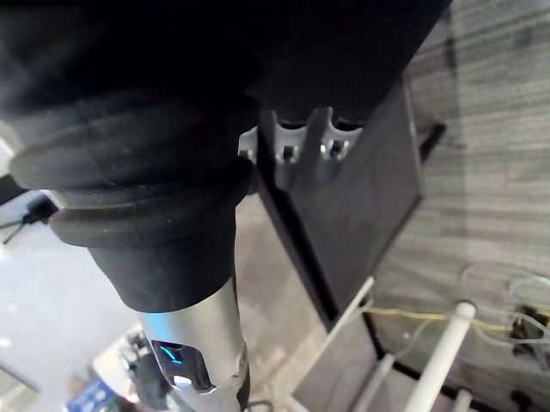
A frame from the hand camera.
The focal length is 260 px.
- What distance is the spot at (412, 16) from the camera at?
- 62 mm.
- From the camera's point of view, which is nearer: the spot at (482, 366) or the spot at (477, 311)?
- The spot at (477, 311).
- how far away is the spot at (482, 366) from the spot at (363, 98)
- 1516 mm.
